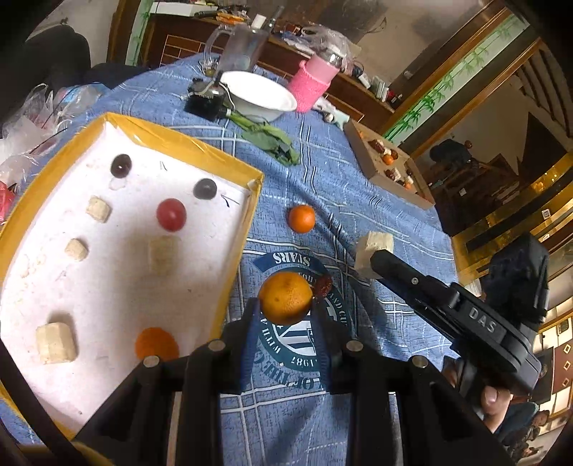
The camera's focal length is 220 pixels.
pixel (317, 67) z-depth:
0.344 m.
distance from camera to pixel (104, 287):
0.143 m.
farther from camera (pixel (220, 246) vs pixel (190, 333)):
Pixel (220, 246).
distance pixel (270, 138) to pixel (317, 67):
0.234 m.
